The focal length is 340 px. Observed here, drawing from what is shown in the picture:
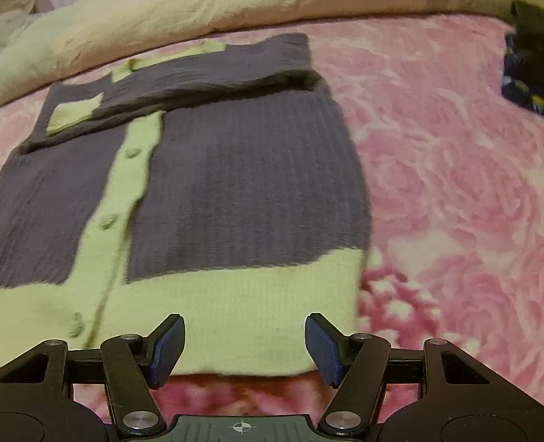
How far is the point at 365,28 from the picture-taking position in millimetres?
591

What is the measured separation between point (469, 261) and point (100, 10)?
2.961 feet

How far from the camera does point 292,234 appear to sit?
0.249 metres

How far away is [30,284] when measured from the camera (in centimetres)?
23.7

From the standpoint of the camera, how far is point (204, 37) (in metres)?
0.621

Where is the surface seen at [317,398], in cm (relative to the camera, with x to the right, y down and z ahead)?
(2.8, 10.2, 17.8)

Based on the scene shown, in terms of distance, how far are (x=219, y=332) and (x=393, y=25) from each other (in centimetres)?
69.2

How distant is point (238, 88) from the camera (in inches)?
15.57

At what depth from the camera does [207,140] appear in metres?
0.340

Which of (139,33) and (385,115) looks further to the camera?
(139,33)

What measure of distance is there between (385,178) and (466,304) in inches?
5.27

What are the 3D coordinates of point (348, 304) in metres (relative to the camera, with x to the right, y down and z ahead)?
(0.048, 0.051, 0.203)

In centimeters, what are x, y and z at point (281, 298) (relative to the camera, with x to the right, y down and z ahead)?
(0.7, 4.9, 21.5)

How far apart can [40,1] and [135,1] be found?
1353 millimetres

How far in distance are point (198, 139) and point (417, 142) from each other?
22.7cm

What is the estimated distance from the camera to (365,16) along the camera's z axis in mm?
648

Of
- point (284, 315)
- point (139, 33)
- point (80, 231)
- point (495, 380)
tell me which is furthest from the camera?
point (139, 33)

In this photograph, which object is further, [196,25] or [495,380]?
[196,25]

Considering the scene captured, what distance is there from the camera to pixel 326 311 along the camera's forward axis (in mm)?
203

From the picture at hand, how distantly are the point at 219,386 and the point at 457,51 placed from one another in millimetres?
639

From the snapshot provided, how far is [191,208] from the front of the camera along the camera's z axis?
0.276 metres

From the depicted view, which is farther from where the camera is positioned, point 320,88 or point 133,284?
point 320,88

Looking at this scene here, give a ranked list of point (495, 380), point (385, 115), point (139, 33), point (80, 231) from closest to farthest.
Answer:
point (495, 380), point (80, 231), point (385, 115), point (139, 33)
